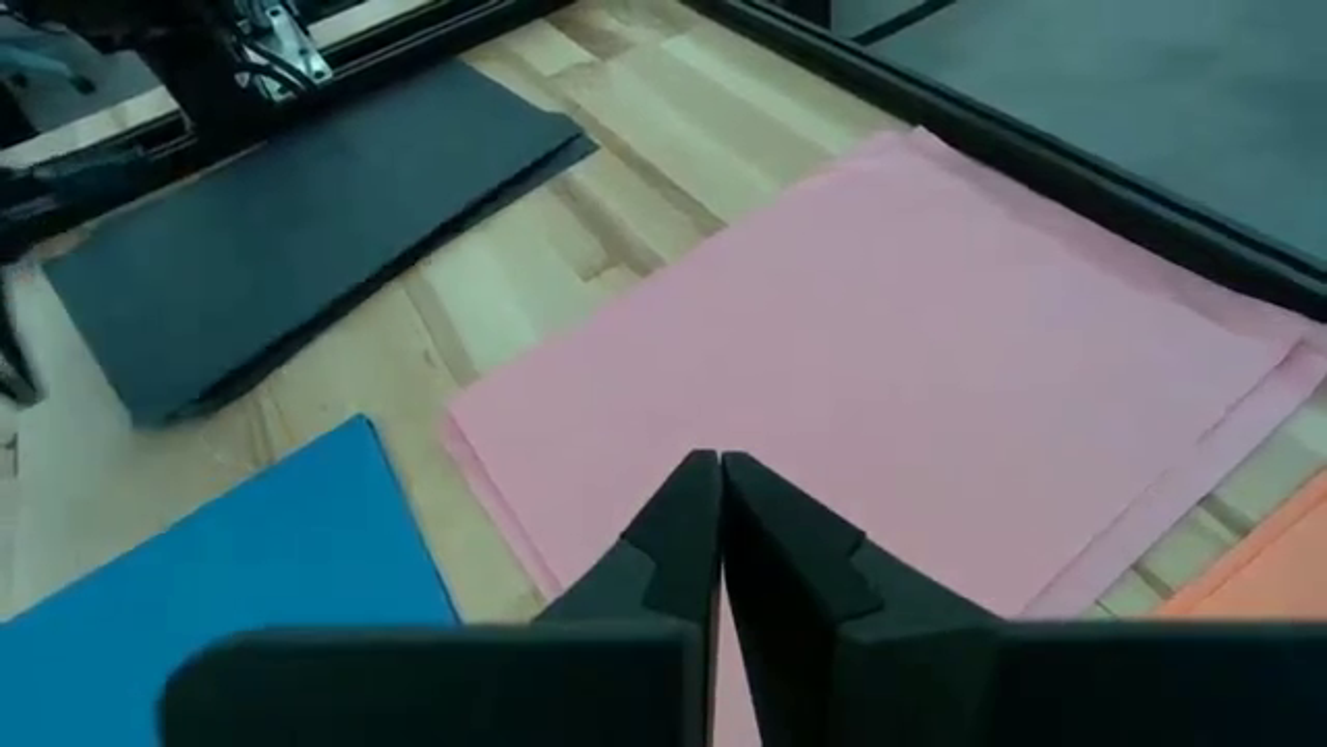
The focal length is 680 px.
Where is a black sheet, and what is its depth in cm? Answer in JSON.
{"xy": [204, 283], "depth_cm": 43.5}
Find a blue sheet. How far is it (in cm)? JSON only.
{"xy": [297, 552], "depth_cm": 30.3}
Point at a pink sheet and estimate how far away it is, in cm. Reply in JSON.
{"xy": [1006, 386], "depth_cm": 29.4}
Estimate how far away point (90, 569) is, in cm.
31.6
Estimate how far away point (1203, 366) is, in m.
0.282
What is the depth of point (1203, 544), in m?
0.242
